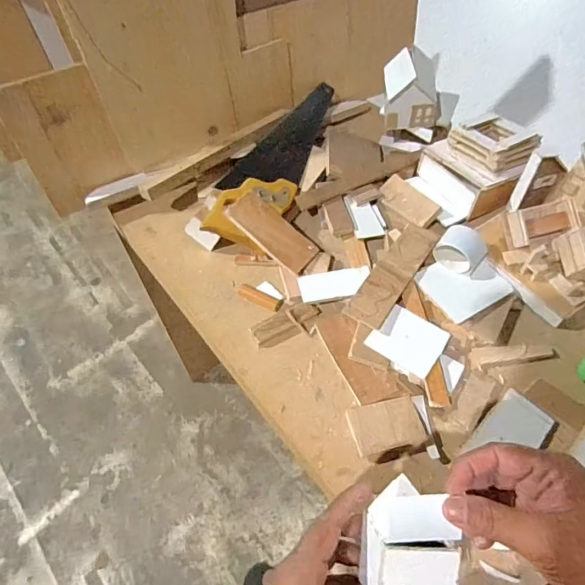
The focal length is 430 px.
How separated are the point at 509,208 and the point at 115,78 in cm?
61.0

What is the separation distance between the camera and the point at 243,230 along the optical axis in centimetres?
59.3

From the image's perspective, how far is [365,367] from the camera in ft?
1.739

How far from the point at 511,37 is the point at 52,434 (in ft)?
5.564

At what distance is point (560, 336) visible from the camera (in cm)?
56.0

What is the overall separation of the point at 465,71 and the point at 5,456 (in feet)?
5.685

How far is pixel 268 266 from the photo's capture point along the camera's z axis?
0.630 m

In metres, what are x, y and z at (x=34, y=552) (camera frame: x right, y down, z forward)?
(-0.705, 0.713, 1.179)

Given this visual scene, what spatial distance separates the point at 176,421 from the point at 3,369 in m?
0.663

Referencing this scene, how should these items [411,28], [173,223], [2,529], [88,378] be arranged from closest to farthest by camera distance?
1. [173,223]
2. [411,28]
3. [2,529]
4. [88,378]

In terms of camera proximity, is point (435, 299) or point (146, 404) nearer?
point (435, 299)

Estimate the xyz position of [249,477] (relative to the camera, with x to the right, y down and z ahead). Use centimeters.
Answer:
(-12.4, 54.1, 125.7)

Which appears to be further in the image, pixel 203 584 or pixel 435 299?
pixel 203 584

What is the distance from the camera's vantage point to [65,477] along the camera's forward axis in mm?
1289

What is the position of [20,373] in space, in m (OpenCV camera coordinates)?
(-0.930, 0.279, 1.473)

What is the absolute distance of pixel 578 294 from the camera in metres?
0.568

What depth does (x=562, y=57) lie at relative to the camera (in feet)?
3.133

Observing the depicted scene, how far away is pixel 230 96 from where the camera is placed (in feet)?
2.383

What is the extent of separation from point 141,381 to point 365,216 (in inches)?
42.90

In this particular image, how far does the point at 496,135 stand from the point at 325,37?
1.146 ft

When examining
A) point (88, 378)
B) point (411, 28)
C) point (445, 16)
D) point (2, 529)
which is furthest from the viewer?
point (88, 378)

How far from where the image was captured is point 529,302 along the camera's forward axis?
576 millimetres
